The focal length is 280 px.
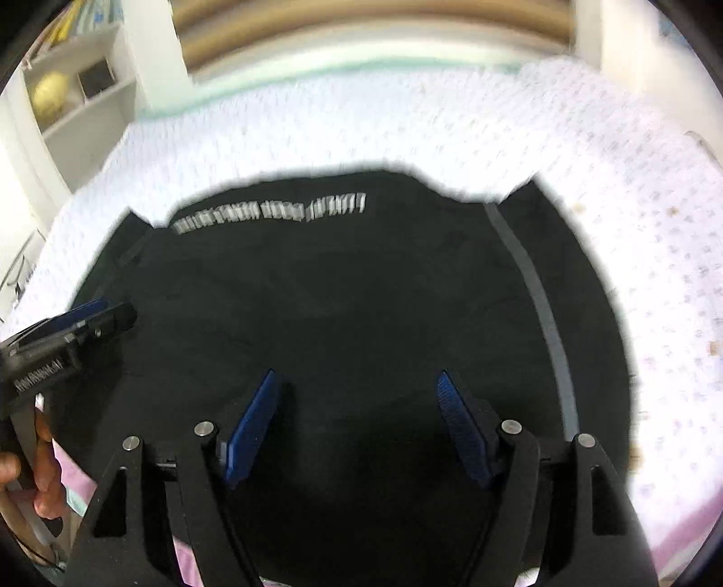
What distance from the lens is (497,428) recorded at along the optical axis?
0.238ft

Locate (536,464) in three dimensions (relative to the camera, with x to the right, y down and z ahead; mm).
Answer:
(47, 44, 54)

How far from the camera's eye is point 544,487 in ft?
0.159

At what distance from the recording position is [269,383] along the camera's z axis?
3.99 inches

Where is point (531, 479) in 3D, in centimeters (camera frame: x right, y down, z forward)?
(4.3, 4.5, 5.0)

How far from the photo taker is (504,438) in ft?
0.221

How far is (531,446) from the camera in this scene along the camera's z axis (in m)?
0.062

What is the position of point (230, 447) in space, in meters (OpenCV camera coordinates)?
(-0.037, 0.041, 0.065)

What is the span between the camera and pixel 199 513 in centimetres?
4.1

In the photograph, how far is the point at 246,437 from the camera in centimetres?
7.5

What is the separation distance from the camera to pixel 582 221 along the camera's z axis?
0.941 feet

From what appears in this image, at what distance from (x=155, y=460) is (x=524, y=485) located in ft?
0.329

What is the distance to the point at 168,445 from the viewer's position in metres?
0.061
